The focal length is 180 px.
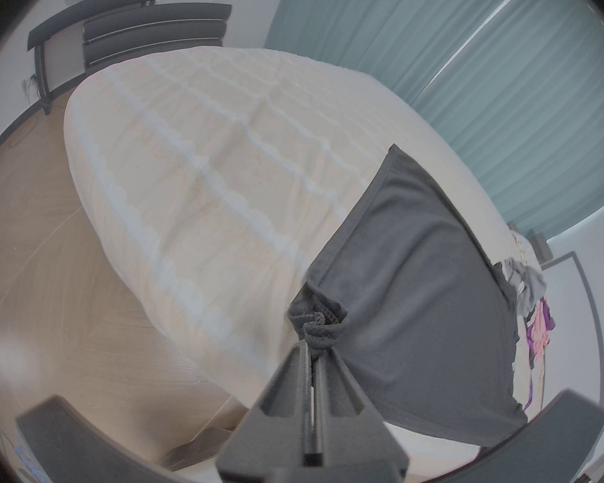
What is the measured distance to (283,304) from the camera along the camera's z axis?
0.429ft

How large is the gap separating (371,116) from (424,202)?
0.919 ft

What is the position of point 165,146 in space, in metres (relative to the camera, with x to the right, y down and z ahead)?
(-0.132, -0.093, 0.146)

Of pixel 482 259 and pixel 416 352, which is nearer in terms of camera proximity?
pixel 416 352

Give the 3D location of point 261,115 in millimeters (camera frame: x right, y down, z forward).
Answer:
(-55, -168, 219)

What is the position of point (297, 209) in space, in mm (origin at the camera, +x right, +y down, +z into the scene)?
(-4, -30, 173)

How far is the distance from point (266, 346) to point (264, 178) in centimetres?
14.5

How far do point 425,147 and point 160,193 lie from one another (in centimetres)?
69.8

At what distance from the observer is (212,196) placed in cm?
14.5

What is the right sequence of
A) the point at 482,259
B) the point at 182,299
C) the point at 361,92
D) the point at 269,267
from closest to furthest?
the point at 182,299
the point at 269,267
the point at 482,259
the point at 361,92

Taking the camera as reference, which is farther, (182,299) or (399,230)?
(399,230)

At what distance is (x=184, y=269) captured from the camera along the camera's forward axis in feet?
0.381

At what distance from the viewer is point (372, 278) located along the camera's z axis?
0.554ft

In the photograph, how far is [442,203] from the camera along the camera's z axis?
12.65 inches

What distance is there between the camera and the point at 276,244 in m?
0.149

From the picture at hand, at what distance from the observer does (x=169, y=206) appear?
0.127 meters

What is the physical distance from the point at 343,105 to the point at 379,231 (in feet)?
1.089

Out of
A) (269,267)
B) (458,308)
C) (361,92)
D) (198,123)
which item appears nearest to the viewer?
(269,267)

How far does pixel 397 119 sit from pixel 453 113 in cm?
104.6

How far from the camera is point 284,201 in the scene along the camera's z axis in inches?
6.73

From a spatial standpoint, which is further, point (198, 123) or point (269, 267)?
point (198, 123)

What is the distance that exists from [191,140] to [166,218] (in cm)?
9.1

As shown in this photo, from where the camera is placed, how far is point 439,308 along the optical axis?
0.625 feet
